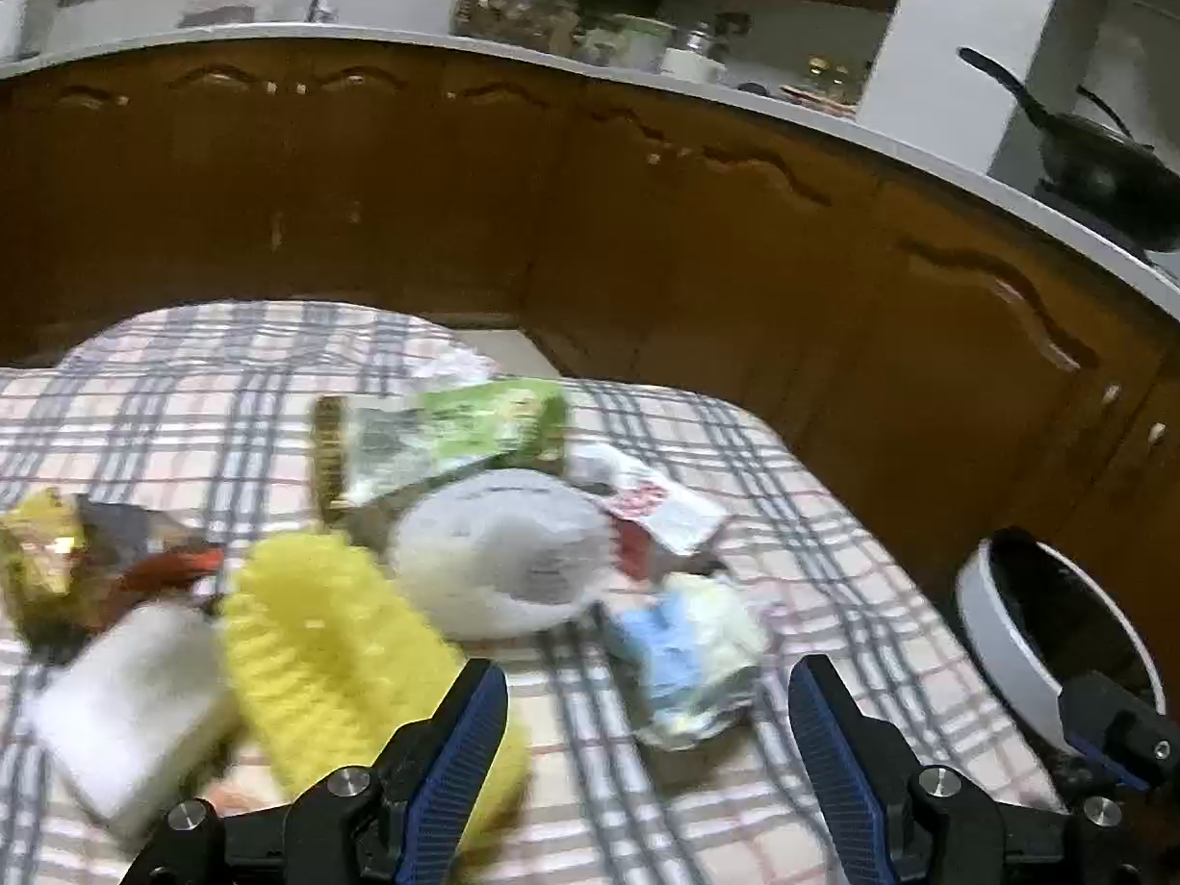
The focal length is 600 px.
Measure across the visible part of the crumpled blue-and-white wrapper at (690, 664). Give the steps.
Physical size: about 5.8 cm
Opposite edges: (653, 588), (723, 729)
Size in pixels = sqrt((723 - 653)^2 + (729 - 588)^2) = 157 px
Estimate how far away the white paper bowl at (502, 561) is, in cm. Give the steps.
Physical size: about 6.4 cm
Opposite edges: (474, 477), (533, 634)
Size in pixels = sqrt((533 - 474)^2 + (634 - 477)^2) = 168 px
Distance from the camera = focal length * physical size / size in pixels = 600 * 6.4 / 168 = 22.9 cm
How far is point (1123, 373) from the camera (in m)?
0.49
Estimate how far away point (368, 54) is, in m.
0.87
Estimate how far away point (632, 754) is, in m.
0.22
